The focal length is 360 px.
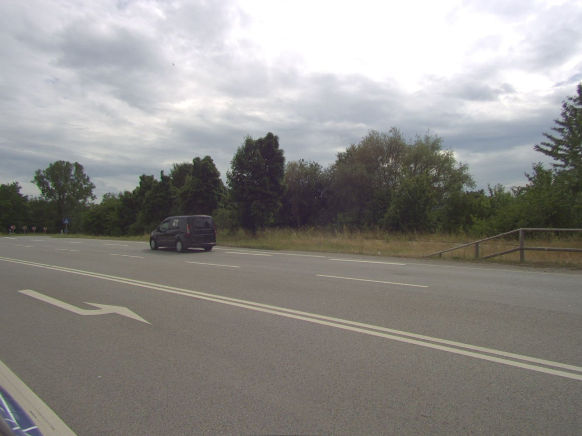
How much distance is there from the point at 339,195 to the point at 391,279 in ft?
87.0

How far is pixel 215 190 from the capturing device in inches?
1437

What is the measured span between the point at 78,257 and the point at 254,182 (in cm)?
1464

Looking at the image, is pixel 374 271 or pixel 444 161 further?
pixel 444 161

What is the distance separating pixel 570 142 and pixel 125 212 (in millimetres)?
49837

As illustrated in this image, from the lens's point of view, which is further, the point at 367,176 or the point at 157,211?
the point at 157,211

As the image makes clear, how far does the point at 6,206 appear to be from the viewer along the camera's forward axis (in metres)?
78.4

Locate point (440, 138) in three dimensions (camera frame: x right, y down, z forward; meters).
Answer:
(14.39, -7.43, 35.07)

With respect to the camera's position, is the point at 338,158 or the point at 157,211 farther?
the point at 157,211

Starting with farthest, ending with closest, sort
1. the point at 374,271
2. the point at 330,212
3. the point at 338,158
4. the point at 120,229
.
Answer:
the point at 120,229 > the point at 338,158 > the point at 330,212 > the point at 374,271

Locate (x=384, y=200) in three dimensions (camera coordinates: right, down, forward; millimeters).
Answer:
(8050, -1474, 31436)

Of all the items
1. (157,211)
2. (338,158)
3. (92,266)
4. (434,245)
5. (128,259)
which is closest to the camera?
(92,266)

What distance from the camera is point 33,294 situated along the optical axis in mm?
7517

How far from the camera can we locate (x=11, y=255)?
17.7m

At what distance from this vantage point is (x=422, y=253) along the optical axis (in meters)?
16.0

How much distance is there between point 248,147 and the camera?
2938 centimetres

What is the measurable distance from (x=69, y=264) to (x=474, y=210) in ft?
83.0

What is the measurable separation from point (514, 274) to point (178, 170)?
55.0 metres

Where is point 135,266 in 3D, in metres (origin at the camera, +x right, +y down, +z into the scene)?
(-5.38, 1.64, 12.51)

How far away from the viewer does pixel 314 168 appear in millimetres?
40404

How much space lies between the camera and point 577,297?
21.9 ft

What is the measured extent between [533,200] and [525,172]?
82.1 inches

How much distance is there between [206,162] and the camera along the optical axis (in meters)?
37.2
